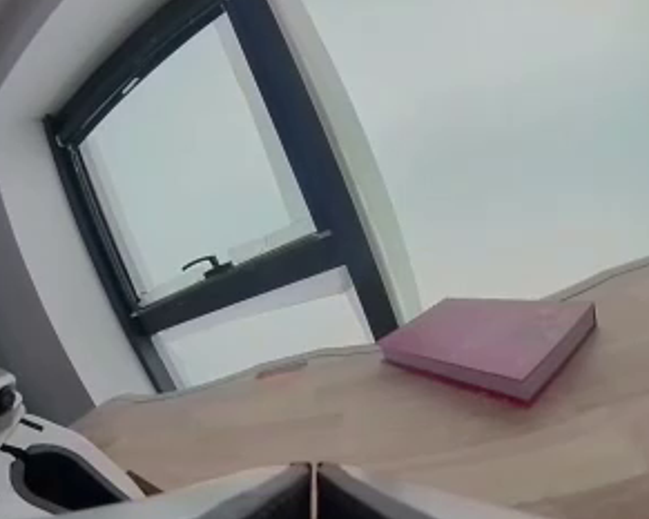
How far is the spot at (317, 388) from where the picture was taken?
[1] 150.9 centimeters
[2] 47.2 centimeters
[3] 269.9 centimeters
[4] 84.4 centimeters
[2] 47.2 centimeters
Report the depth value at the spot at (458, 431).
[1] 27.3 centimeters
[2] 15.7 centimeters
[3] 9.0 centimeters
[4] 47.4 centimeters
[1] 27.3 centimeters
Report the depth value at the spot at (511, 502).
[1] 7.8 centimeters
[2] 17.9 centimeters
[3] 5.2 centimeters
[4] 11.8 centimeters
[2] 17.9 centimeters
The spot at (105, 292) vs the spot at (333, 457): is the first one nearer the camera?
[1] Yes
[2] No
[2] No
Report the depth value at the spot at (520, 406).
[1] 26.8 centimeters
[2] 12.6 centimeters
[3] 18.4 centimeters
[1] 26.8 centimeters
